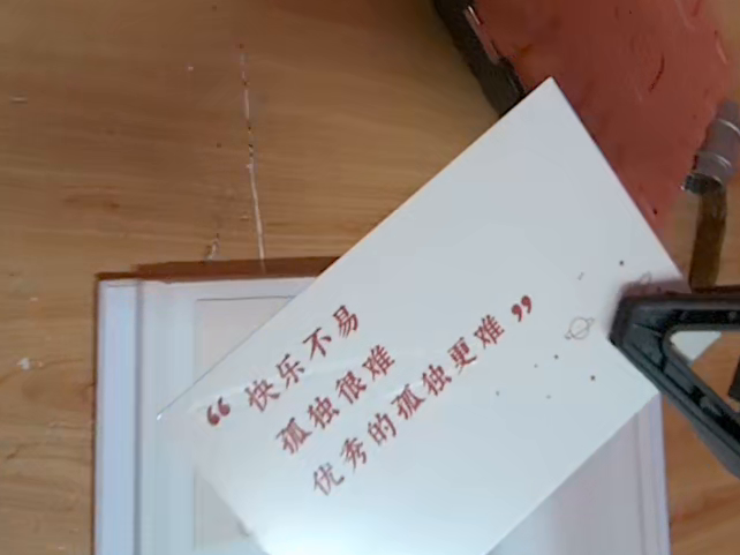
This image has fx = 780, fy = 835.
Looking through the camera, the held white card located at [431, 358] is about 22.8cm away.
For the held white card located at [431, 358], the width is 9.6cm.
